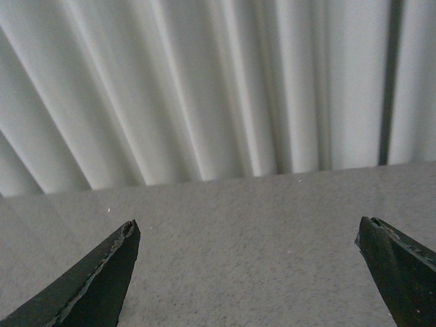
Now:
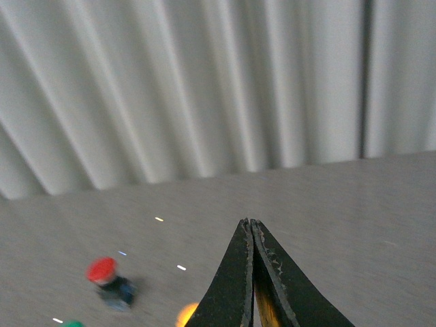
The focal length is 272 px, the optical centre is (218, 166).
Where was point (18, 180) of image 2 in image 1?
[13, 178]
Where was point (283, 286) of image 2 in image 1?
on the gripper
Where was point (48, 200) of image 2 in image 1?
[42, 200]
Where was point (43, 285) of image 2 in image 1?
[20, 297]
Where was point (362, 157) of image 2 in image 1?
[382, 164]
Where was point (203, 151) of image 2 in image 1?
[203, 153]
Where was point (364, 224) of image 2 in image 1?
hidden
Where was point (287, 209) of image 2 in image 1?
[292, 222]
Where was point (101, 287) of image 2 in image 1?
hidden
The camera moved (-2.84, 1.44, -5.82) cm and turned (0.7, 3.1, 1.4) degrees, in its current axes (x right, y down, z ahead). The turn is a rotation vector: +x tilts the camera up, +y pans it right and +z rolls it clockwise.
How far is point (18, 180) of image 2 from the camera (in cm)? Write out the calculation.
Match in image 1: (13, 178)
Lens distortion: small
Corrected for the turn = (13, 178) rotated by (-0.7, -3.1, -1.4) degrees = (-11, 187)
Disparity in x = -11 − 18 = -29 px
Pixels from centre = -11 − 218 = -229 px
Depth = (focal length × move right − pixels from centre × move ahead) ÷ disparity = (272 × (-2.84) − (-229) × (-5.82)) ÷ (-29) = (-772.48 − 1332.78) ÷ (-29) = -2105.26 ÷ (-29) = 72.6 cm
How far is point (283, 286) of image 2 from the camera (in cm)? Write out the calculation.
Match in image 1: it moves with the camera, so can't triangulate
Estimated depth ≈ 6.5 cm
